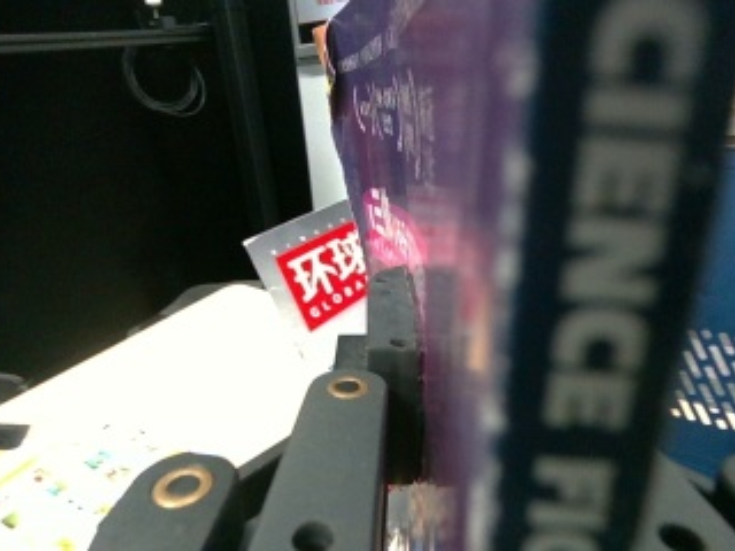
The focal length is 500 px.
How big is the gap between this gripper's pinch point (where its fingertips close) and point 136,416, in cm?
54.4

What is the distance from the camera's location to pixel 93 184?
58.72 inches

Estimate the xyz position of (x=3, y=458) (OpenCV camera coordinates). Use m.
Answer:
(-0.373, 0.188, 0.520)

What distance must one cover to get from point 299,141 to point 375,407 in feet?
5.560

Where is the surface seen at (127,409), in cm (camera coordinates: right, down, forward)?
(-27.2, 15.3, 57.4)

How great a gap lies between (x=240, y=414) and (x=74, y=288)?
1.221 metres

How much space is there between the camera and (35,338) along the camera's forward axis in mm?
1451

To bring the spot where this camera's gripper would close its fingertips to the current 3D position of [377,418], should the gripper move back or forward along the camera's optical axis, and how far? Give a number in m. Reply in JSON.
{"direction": "back", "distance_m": 0.044}

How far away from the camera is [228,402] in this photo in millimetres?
565

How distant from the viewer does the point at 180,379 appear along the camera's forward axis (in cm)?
61.5

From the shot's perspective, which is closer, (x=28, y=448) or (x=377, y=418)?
(x=377, y=418)

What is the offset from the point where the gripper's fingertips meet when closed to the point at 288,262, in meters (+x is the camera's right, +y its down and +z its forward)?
(-0.058, -0.014, 0.183)

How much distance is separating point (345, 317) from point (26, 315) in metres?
1.450

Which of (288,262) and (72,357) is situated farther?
(72,357)

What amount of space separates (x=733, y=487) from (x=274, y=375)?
1.888ft

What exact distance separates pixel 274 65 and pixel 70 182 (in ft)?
2.332

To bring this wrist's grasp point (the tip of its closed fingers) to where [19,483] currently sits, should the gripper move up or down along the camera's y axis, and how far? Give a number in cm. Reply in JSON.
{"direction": "down", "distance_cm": 19.3}

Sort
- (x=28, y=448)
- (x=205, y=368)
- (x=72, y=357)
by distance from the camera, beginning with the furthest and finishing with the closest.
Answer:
(x=72, y=357) > (x=205, y=368) > (x=28, y=448)

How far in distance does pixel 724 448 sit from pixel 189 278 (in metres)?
1.745

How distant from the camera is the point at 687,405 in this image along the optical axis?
0.393 m

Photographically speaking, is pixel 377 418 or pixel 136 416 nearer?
pixel 377 418

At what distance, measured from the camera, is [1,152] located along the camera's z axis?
1292 millimetres

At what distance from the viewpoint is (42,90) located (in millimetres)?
1337

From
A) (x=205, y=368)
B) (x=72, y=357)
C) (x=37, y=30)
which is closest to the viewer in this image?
(x=205, y=368)

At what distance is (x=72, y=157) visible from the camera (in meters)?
1.430

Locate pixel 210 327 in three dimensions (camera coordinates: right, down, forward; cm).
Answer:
(-22.7, 7.5, 72.9)

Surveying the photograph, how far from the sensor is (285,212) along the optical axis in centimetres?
182.1
